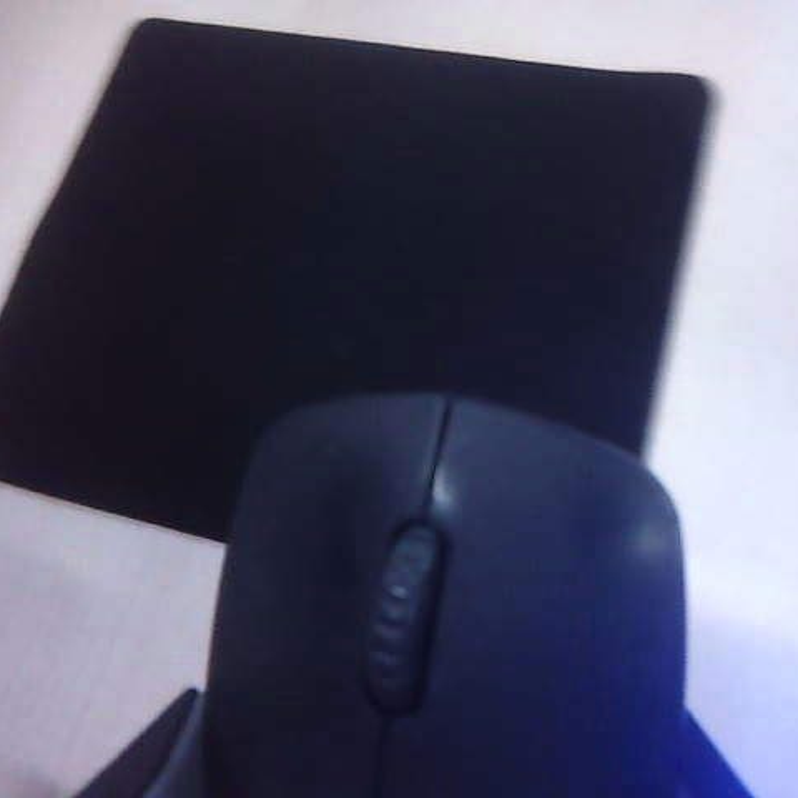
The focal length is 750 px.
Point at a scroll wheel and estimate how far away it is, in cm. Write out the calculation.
Position in the image: (401, 622)
Endpoints: (387, 710), (418, 526)
Apparent span = √((418 − 387)² + (710 − 526)²) = 187 px
Real span ≈ 1.7 cm
Depth = focal length × real span / apparent span = 750 × 1.7 / 187 = 6.8 cm
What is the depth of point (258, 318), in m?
0.238
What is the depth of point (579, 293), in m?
0.225
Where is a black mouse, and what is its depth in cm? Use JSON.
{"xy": [449, 615], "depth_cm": 7.3}
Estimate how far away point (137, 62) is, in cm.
27.8
